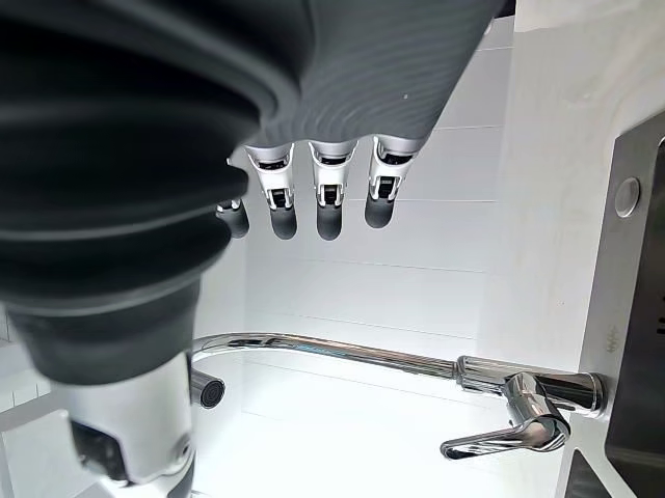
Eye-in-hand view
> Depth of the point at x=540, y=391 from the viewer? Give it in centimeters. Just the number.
31
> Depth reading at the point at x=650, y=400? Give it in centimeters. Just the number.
29
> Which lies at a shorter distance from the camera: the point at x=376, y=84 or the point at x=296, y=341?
point at x=376, y=84
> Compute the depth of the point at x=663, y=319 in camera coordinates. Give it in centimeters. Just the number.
29
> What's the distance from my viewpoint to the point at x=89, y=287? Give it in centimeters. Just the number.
5
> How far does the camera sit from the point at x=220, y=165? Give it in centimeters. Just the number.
6
